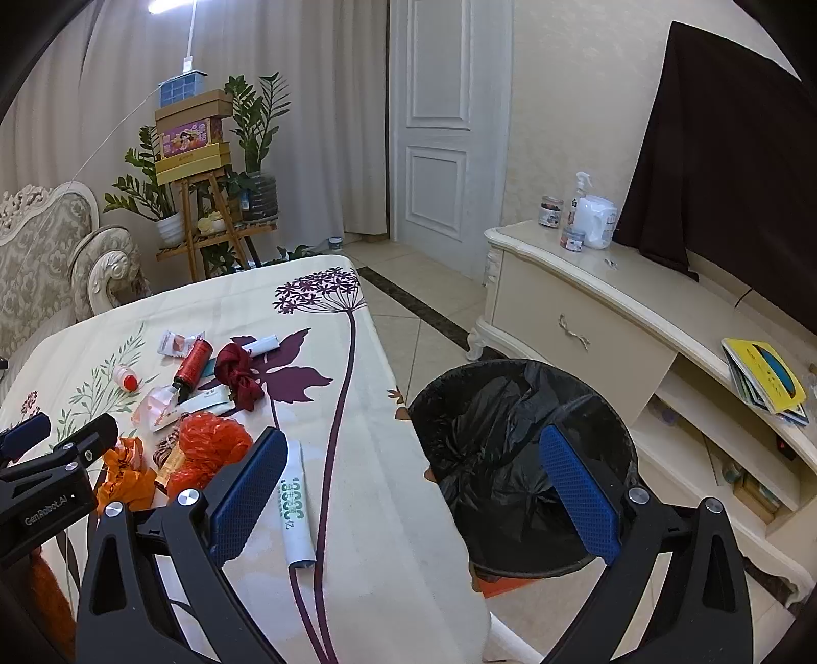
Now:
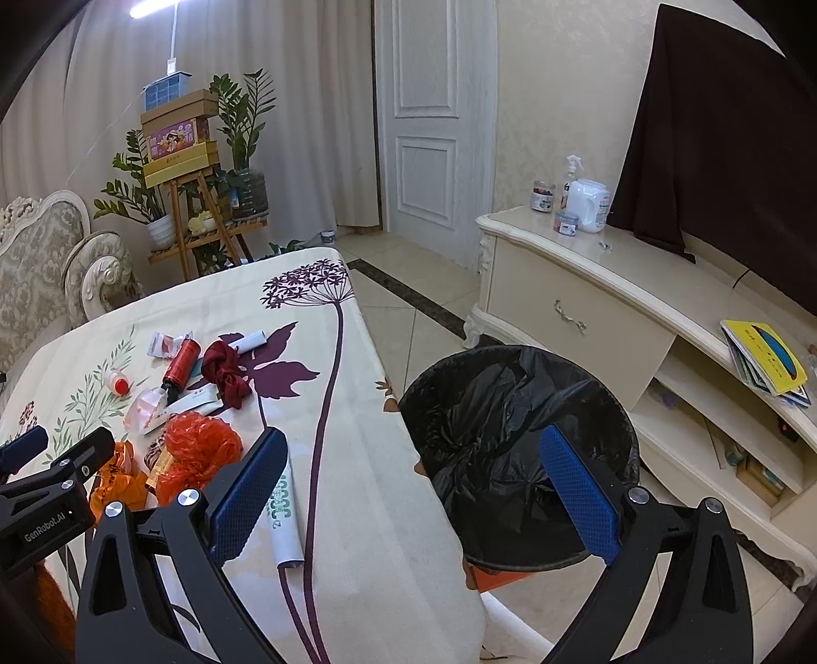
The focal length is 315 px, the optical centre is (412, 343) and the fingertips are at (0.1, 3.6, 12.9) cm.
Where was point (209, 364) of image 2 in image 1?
[222, 366]
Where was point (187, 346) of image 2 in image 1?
[199, 346]
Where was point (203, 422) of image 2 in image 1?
[218, 423]
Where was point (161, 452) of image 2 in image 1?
[171, 450]
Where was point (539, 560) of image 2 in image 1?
[541, 568]
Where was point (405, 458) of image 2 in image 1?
[416, 465]
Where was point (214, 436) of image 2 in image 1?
[228, 437]
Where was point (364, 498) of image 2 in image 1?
[376, 503]
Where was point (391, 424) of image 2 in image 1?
[403, 431]
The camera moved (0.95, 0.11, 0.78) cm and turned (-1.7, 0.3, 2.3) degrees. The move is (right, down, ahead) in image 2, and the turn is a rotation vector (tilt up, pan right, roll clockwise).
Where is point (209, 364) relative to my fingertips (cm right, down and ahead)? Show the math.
In image 1: (222, 366)
Lens distortion: too large to triangulate
Estimated depth ≈ 23.4 cm
Right of the camera ≈ -17.9 cm
Down from the camera ≈ 1.9 cm
From the fingertips = (right, down, depth) − fingertips = (-17.9, 1.9, 23.4) − (0.1, 3.6, 12.9) = (-18.0, -1.7, 10.5) cm
Between the fingers? no
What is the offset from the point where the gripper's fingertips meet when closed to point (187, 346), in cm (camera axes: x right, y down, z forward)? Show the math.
In image 1: (199, 346)
Lens distortion: too large to triangulate
Estimated depth ≈ 25.5 cm
Right of the camera ≈ -22.5 cm
Down from the camera ≈ 0.3 cm
From the fingertips = (right, down, depth) − fingertips = (-22.5, 0.3, 25.5) − (0.1, 3.6, 12.9) = (-22.6, -3.3, 12.6) cm
Between the fingers? no
